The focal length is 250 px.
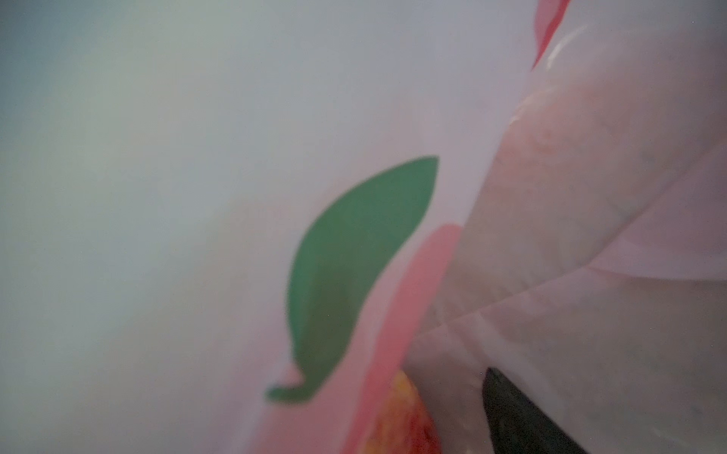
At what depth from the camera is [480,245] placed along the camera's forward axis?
0.103m

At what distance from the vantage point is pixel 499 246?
10.0 centimetres

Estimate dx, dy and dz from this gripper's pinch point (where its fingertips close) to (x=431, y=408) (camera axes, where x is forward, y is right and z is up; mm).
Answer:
(10, 27, -15)

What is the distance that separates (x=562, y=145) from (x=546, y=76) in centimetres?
2.7

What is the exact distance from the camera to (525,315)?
3.74 inches

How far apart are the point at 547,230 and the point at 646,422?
0.062 m

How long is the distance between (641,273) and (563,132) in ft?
0.169

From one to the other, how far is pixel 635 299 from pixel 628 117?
0.190ft

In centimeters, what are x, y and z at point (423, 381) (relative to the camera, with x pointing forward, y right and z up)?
(10.7, 2.3, -5.7)

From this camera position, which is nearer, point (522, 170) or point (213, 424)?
point (213, 424)

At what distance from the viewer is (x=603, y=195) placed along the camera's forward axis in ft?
0.291

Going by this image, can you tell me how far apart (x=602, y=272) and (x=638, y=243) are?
0.044ft

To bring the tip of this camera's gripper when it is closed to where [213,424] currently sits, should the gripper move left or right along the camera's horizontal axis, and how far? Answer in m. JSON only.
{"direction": "left", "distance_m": 0.046}

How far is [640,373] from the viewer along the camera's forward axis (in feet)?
0.267

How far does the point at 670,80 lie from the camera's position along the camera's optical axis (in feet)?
0.277

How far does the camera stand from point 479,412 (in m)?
0.098

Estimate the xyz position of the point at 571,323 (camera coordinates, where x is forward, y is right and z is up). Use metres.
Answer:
(0.089, 0.071, -0.028)

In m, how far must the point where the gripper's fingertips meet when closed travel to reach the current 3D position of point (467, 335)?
0.043

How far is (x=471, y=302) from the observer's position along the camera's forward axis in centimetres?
10.2

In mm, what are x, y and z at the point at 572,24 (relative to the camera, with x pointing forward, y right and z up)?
(97, 77, 75)

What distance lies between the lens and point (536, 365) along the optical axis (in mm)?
92

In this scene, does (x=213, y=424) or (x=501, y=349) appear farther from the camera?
(x=501, y=349)

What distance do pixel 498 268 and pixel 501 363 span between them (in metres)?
0.034
